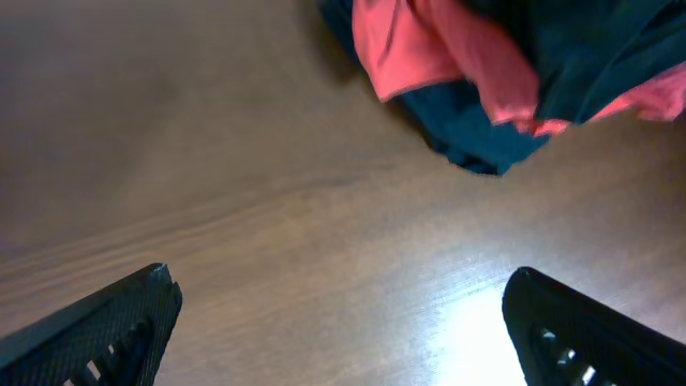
The spot at pixel x=86, y=188 sits 34cm from the camera.
The spot at pixel x=69, y=352 appears at a camera distance of 6cm.
The camera sees the spot at pixel x=267, y=62 at a depth of 37cm.
